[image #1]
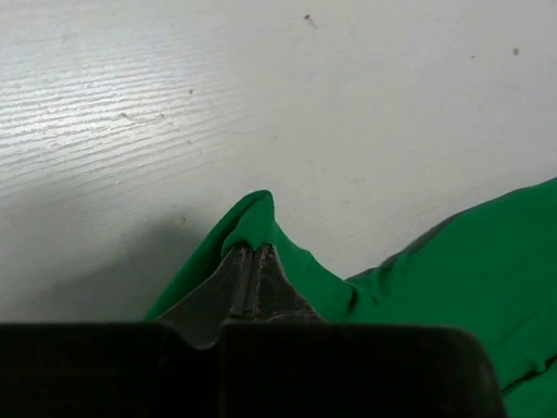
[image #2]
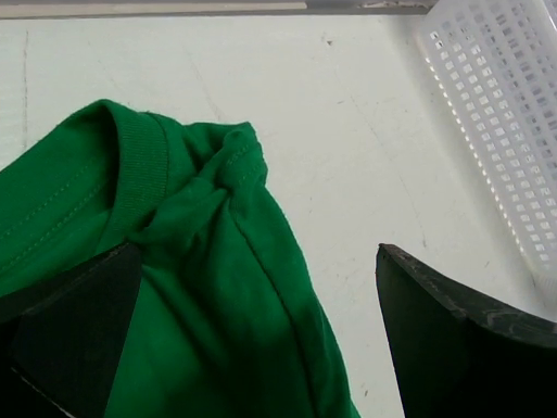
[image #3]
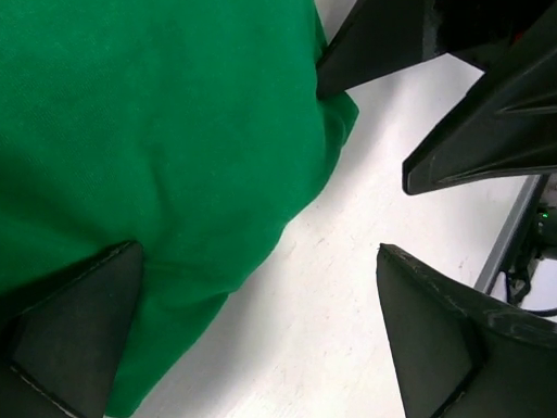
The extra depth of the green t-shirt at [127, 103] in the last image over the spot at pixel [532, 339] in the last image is 71 mm.
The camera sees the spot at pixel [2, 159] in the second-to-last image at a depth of 137 mm.
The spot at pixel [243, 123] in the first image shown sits 239 mm from the camera.
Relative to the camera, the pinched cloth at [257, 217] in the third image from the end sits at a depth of 175 mm.
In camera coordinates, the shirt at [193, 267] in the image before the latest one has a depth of 149 mm.
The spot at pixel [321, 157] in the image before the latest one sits 251 mm from the camera.
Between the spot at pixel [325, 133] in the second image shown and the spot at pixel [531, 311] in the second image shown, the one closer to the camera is the spot at pixel [325, 133] in the second image shown.
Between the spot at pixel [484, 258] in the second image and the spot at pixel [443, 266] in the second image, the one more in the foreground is the spot at pixel [443, 266] in the second image.
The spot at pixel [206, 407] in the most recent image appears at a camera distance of 186 mm.
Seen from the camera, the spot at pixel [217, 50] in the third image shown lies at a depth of 162 mm.
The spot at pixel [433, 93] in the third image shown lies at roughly 296 mm from the camera.
